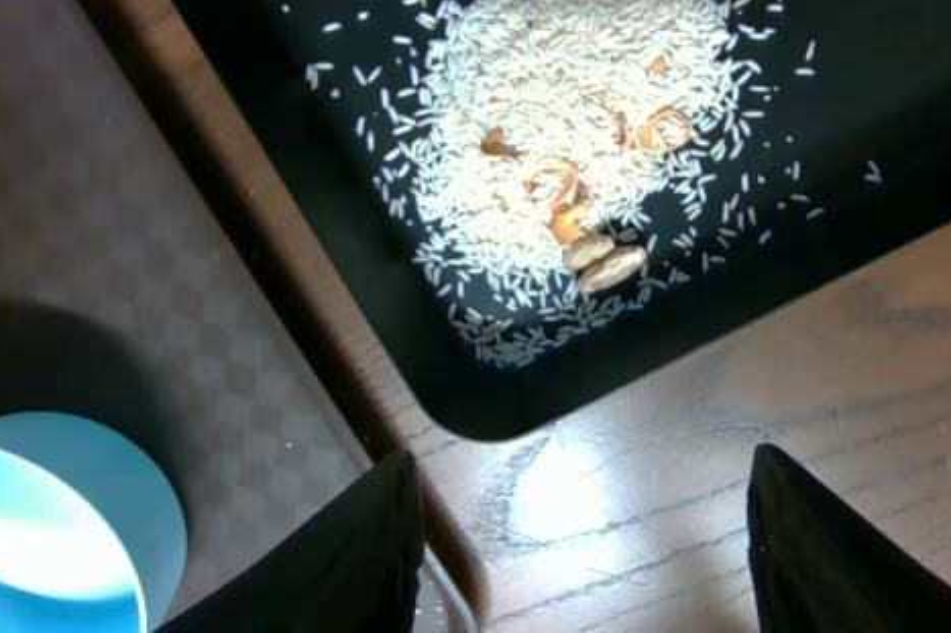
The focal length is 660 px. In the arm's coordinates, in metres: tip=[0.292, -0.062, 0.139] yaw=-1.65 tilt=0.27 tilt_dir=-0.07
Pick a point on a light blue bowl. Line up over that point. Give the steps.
Light blue bowl: at (56, 522)
Spot straight below the gripper: (575, 294)
Offset right in the image ~ -0.203 m
Offset up in the image ~ -0.093 m
Image right, in the arm's axes = (cos(yaw), sin(yaw)) = (cos(-1.65), sin(-1.65)) = (-0.079, -0.997)
Image up, in the arm's axes = (-sin(yaw), cos(yaw)) = (0.997, -0.079)
Move = offset right * image right + offset up * image up = -0.203 * (-0.079, -0.997) + (-0.093) * (0.997, -0.079) = (-0.077, 0.210) m
Goal = tip + move = (0.292, -0.062) + (-0.077, 0.210) = (0.215, 0.148) m
Length of the move = sqrt((-0.077)**2 + 0.210**2) = 0.224 m
Lined up already (within 0.02 m)? 0.224 >= 0.02, so no
